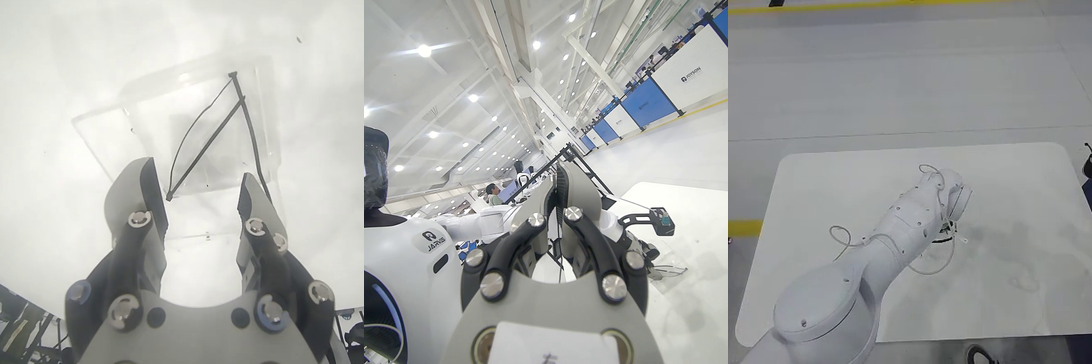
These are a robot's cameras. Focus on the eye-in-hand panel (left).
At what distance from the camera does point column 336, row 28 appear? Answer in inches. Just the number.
3.4
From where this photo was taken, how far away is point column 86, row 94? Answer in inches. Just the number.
5.5
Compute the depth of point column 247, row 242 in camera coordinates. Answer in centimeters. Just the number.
8.5
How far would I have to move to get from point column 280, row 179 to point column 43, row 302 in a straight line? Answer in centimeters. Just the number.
52.8
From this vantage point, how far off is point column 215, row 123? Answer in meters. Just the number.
0.131
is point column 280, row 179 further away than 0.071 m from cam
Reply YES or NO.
YES
